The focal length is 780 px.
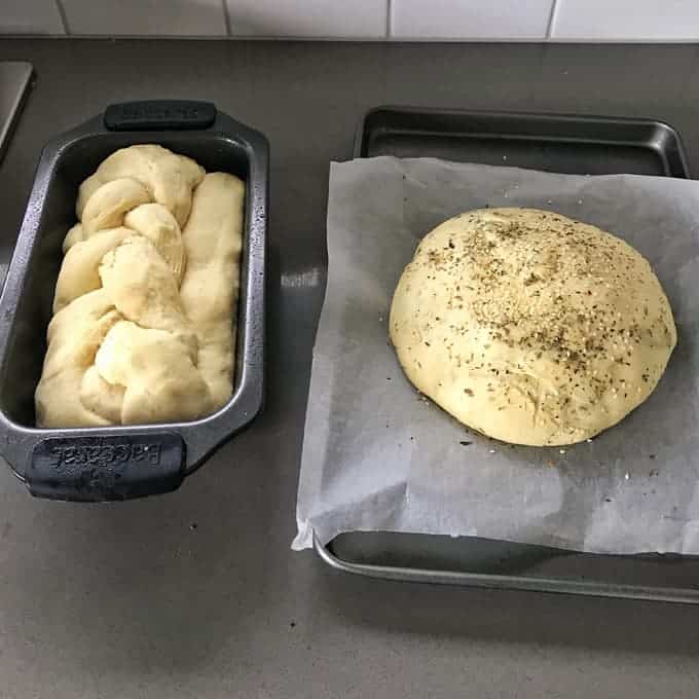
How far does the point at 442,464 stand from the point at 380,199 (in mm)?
307

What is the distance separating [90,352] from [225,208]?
0.65 feet

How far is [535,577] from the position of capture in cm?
61

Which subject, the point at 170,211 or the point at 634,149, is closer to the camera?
the point at 170,211

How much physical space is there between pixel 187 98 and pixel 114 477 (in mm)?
600

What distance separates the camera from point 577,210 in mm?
824

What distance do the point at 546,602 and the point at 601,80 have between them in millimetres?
686

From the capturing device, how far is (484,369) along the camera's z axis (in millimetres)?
648

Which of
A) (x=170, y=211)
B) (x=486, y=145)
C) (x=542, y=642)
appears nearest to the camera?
(x=542, y=642)

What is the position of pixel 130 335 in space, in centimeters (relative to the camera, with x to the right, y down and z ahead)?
(-17, -1, 61)

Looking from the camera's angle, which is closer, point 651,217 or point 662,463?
point 662,463

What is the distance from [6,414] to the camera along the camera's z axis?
574 millimetres

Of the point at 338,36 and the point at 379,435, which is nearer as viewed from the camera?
the point at 379,435

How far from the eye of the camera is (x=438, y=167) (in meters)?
0.84

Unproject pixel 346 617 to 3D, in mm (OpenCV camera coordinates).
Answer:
(-2, 206, 597)

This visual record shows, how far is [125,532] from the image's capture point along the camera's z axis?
0.64 m

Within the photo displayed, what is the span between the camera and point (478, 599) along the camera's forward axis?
605mm

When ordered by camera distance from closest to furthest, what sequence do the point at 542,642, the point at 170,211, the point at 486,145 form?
the point at 542,642 < the point at 170,211 < the point at 486,145

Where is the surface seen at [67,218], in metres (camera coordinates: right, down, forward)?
(-0.27, -0.12, 0.74)

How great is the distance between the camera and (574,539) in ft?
2.03

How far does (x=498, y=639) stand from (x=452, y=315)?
0.27 metres

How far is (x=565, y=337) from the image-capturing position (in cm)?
65

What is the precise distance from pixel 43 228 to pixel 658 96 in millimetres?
750
